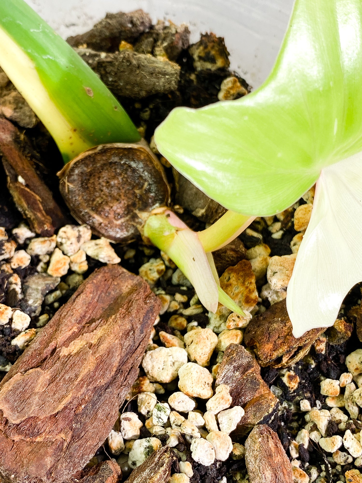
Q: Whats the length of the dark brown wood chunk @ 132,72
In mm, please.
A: 27 millimeters, roughly.
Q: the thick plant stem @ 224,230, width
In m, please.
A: That'd be about 0.005 meters.
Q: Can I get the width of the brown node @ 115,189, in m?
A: Probably around 0.024 meters.
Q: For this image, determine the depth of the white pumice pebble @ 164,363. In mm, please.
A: I'd estimate 118 millimeters.
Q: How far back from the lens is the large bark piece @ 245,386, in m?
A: It's roughly 0.116 meters from the lens.
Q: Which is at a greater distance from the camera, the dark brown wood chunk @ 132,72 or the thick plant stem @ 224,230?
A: The dark brown wood chunk is further away.
